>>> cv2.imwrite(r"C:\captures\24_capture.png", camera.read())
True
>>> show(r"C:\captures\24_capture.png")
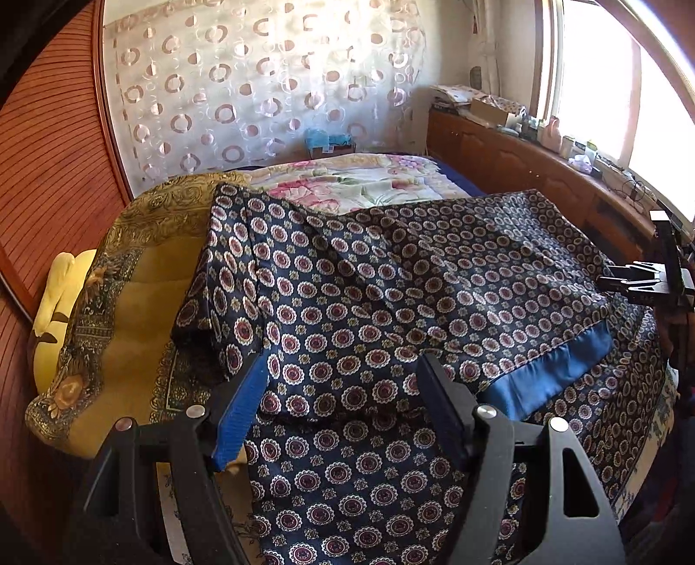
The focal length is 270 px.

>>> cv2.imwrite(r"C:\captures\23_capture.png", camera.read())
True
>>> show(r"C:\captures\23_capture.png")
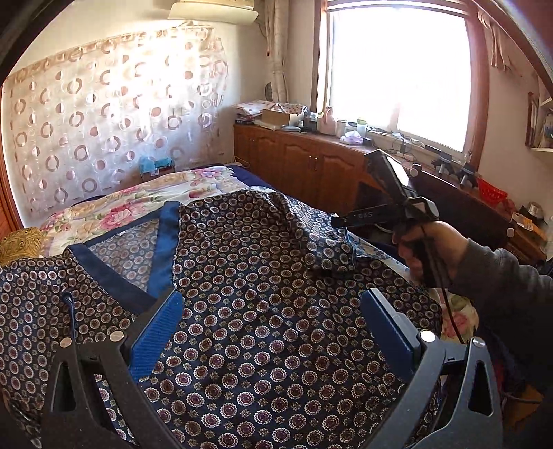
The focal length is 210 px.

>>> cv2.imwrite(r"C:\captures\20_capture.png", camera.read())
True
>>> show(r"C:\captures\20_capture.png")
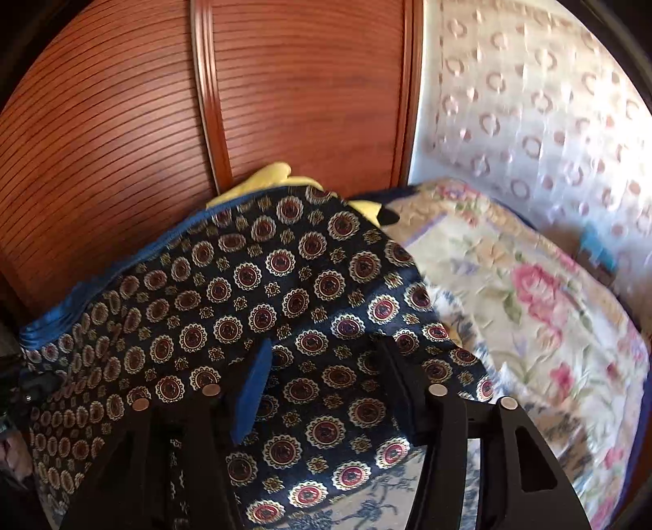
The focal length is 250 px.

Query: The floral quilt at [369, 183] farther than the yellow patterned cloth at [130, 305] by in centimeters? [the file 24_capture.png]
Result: 90.6 cm
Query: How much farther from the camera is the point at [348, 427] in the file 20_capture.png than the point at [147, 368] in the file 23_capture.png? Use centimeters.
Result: 3.5 cm
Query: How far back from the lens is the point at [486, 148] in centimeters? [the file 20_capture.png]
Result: 122.9 cm
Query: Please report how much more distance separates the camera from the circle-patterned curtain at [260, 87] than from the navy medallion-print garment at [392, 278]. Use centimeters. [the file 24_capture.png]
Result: 112.4 cm
